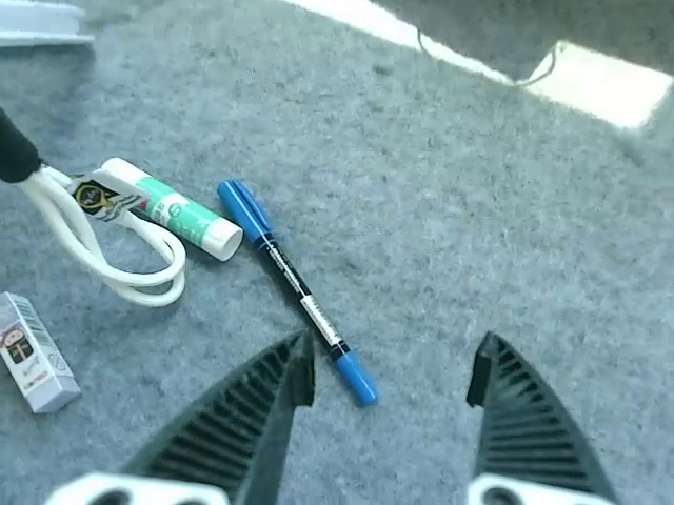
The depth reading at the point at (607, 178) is 280 millimeters.
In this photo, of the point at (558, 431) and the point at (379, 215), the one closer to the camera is the point at (558, 431).
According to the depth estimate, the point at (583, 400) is 227 millimeters from the camera.
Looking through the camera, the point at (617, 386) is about 230 millimeters away.
